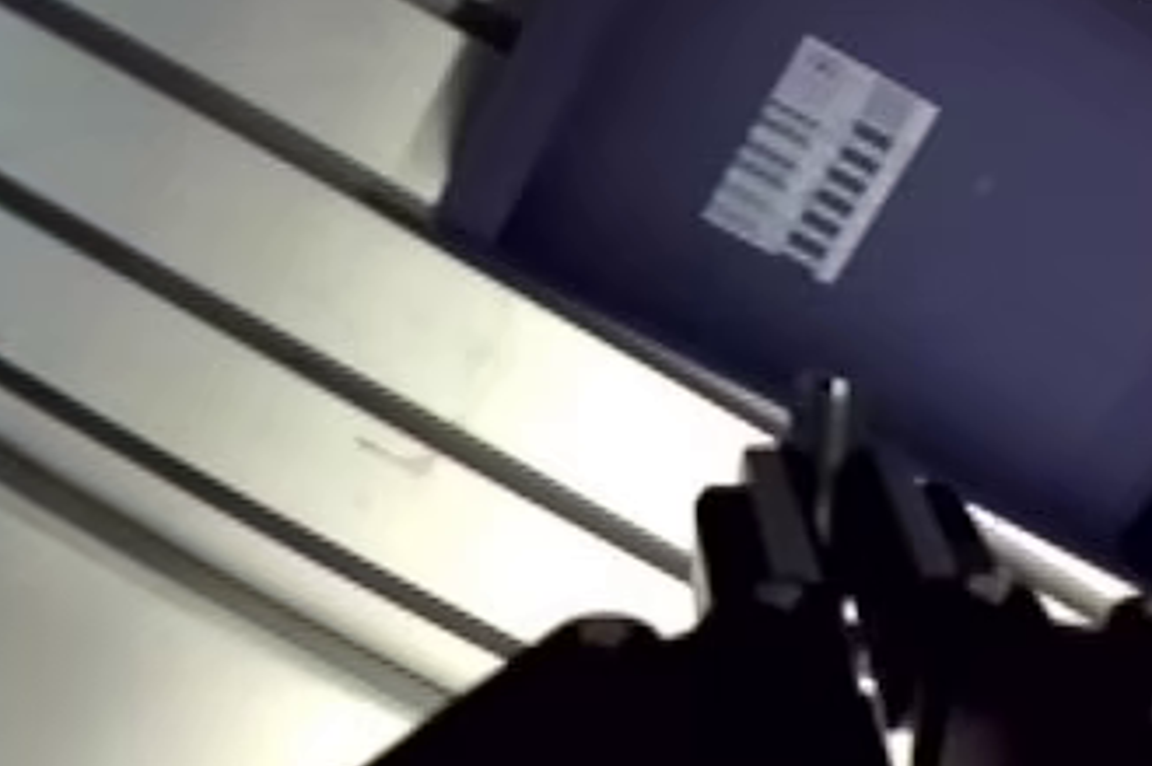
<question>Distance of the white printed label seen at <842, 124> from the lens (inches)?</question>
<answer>11.9</answer>
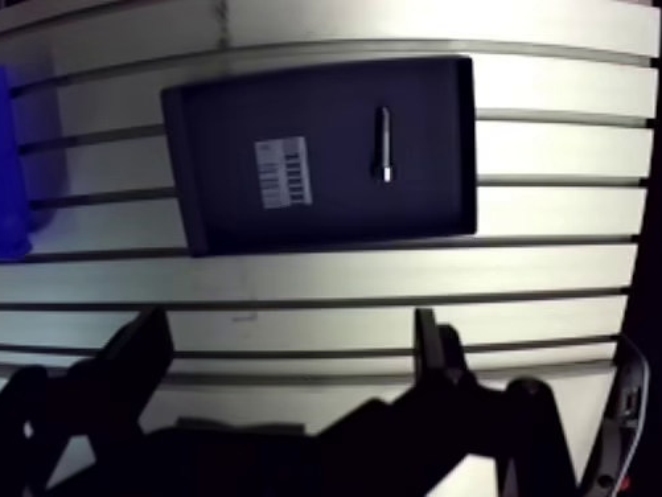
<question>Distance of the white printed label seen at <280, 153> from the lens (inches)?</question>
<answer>13.8</answer>
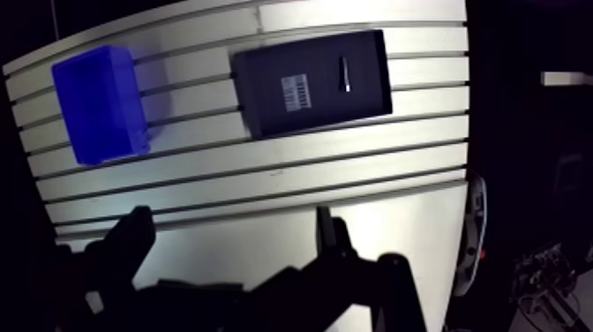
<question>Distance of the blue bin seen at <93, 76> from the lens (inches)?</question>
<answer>17.5</answer>
